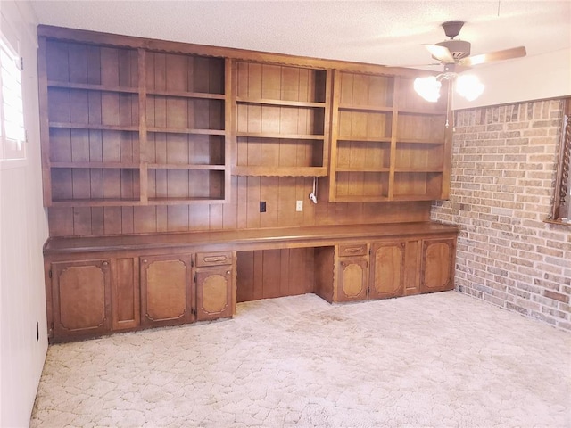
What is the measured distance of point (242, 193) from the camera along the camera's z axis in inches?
170

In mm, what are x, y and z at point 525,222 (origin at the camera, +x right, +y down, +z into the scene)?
(2366, 84, 4148)

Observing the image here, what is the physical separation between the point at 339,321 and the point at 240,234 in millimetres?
1241

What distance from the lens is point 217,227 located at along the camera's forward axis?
4.25m

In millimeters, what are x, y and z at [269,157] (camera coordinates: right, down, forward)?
(-162, -587, 4355)

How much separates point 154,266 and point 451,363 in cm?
248

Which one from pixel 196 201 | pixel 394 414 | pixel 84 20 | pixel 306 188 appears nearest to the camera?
pixel 394 414

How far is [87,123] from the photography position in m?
3.58

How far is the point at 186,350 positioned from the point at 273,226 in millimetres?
1672

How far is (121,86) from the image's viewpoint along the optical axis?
11.8ft

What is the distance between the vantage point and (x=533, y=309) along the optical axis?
4.06m

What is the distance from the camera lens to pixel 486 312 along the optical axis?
421 cm

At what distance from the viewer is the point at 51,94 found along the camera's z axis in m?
3.55

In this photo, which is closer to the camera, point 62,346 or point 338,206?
point 62,346

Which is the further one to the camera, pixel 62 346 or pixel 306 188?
pixel 306 188

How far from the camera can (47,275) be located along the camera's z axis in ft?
10.6

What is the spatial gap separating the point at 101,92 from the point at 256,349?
2574 mm

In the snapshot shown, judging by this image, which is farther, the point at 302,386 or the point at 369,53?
the point at 369,53

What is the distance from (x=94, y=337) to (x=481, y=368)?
3021 mm

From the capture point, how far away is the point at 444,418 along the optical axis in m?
2.46

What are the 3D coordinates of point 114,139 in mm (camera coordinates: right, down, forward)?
(-1532, -668, 3766)

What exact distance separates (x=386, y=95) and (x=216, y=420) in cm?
376

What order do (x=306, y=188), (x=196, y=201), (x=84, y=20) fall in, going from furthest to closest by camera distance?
(x=306, y=188) → (x=196, y=201) → (x=84, y=20)
